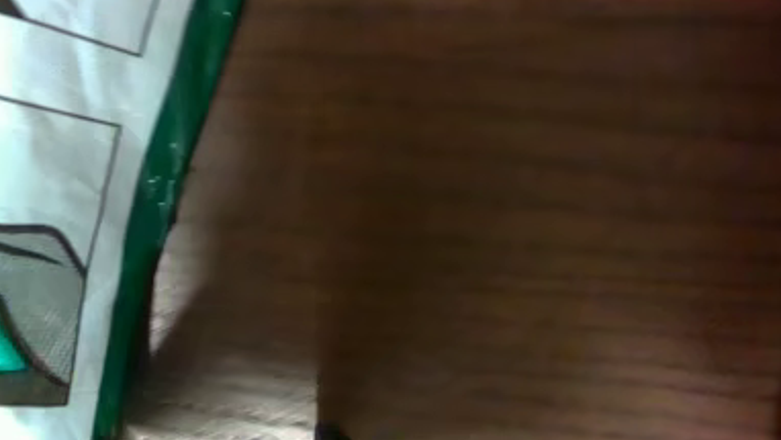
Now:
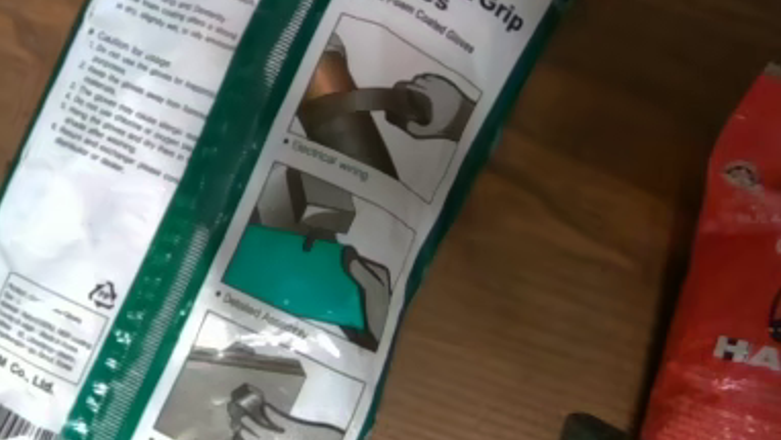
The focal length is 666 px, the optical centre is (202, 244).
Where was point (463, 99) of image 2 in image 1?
out of view
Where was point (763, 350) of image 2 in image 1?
out of view
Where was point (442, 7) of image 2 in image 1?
out of view
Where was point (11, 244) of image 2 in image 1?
out of view
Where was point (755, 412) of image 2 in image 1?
out of view
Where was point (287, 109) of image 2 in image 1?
out of view
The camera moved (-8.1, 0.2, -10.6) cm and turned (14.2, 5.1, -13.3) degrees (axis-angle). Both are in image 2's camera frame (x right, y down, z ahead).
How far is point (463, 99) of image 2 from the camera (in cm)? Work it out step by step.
In image 1: out of view, so can't triangulate
Estimated depth ≈ 19.4 cm
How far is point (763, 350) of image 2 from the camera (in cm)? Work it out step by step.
In image 1: out of view, so can't triangulate
Estimated depth ≈ 16.2 cm
